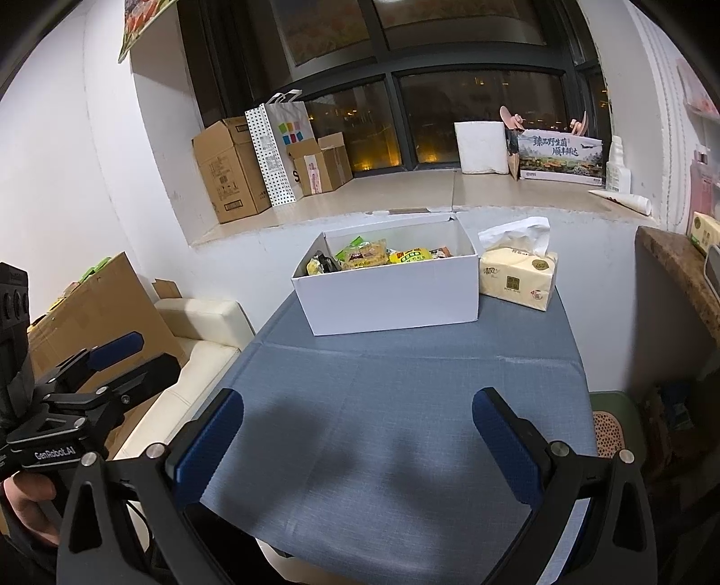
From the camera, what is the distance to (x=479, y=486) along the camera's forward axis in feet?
0.73

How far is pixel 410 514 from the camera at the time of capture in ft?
0.72

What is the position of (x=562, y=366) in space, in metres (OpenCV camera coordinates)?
(0.288, 0.077, 0.301)

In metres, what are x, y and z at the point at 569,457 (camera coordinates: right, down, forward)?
(0.065, 0.044, 0.056)

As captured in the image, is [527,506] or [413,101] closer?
[527,506]

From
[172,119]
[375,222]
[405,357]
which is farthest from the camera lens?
[172,119]

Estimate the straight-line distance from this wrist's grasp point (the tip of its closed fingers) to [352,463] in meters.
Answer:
0.20

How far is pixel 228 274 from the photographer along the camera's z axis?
89.8 cm

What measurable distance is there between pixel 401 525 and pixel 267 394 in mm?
271

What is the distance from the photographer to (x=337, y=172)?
36.84 inches

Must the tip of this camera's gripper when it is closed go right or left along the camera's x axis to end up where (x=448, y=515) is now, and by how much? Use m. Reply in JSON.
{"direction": "right", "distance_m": 0.091}

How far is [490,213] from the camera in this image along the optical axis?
0.50m

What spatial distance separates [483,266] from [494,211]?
0.16m

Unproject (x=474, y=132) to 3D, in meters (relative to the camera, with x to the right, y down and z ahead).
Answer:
(0.373, -0.557, 0.669)

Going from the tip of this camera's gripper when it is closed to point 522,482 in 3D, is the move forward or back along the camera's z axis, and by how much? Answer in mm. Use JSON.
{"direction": "back", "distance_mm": 67}

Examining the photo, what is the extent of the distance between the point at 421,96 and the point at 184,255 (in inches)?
43.65

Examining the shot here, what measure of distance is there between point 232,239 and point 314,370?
0.58 meters

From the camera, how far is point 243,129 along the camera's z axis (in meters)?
0.77

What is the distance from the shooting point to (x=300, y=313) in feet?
1.82

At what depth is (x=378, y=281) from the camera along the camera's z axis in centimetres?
39.9

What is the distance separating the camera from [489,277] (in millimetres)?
434

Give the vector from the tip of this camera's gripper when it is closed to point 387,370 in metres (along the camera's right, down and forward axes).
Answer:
(0.045, 0.047, 0.255)

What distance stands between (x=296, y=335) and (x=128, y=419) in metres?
0.76

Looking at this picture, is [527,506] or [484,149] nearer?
[527,506]

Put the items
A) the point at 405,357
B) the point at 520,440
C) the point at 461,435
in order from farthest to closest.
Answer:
the point at 405,357 → the point at 461,435 → the point at 520,440

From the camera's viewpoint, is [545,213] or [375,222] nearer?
[545,213]

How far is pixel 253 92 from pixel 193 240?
0.79 m
